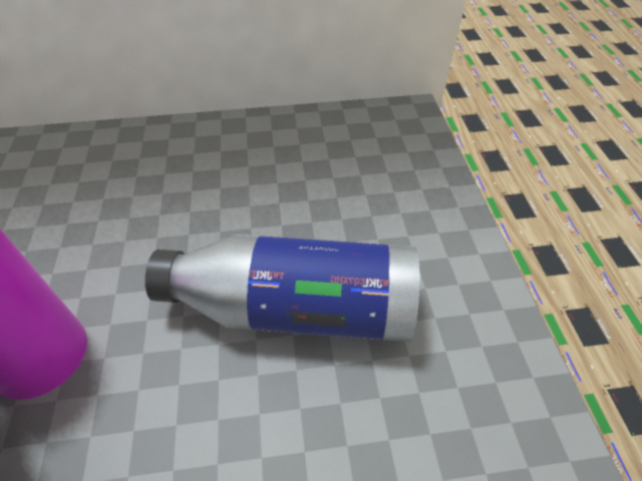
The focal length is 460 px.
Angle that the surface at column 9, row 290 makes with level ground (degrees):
90
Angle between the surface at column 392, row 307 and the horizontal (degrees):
49
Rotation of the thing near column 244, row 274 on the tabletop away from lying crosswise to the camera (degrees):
5
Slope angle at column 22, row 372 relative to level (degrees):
90
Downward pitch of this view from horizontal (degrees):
51
